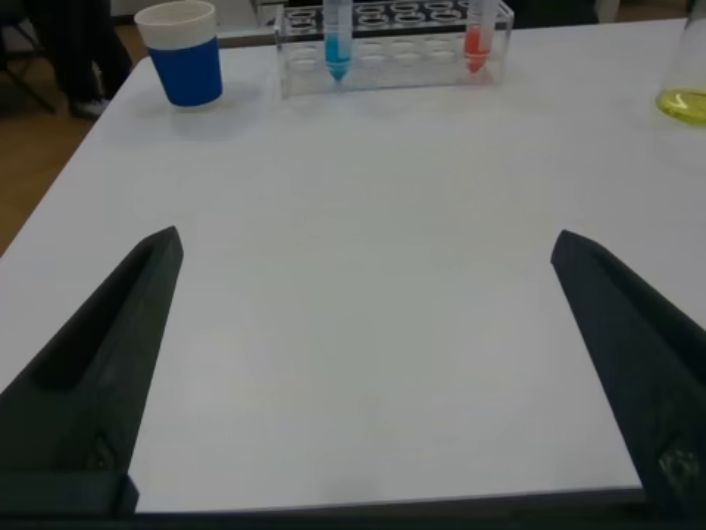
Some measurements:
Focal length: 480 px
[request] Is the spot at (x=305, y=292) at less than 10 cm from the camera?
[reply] No.
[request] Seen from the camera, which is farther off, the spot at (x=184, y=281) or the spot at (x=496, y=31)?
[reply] The spot at (x=496, y=31).
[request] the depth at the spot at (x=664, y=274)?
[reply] About 31.1 cm.
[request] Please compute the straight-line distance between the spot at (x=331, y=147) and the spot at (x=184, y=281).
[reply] About 19.2 cm.
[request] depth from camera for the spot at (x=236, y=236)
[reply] About 34.6 cm.
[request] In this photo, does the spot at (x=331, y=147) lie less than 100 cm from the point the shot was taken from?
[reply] Yes.
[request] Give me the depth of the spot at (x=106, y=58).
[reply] About 201.1 cm.
